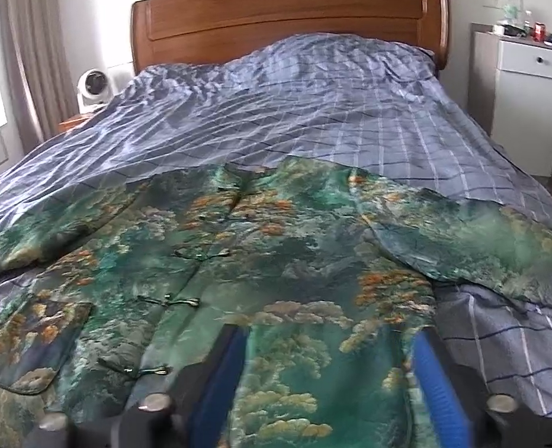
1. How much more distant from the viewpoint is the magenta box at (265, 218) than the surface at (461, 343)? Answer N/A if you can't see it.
N/A
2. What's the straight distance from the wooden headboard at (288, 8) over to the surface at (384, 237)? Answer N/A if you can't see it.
68.3 inches
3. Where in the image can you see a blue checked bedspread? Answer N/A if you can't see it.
(334, 109)
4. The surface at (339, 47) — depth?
59.3 inches
